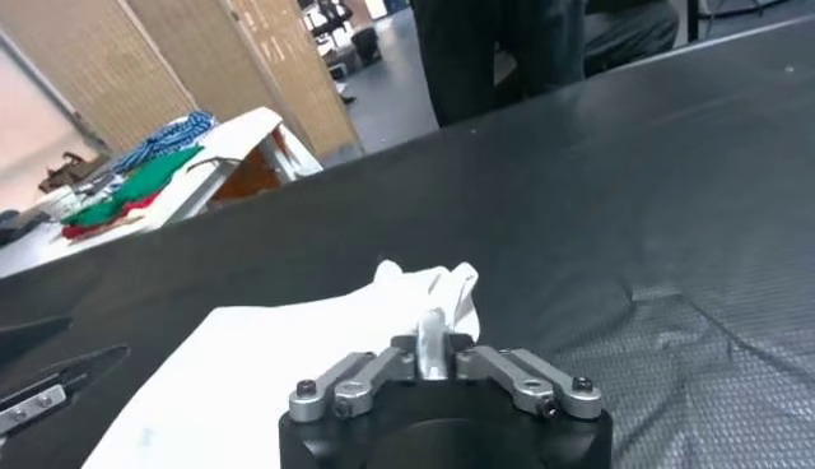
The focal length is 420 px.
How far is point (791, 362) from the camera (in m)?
0.195
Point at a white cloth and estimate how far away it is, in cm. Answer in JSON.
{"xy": [199, 417], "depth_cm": 30.6}
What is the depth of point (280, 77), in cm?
234.2
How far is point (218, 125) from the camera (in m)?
1.258
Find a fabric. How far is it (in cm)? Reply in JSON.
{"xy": [176, 135], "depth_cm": 115.6}
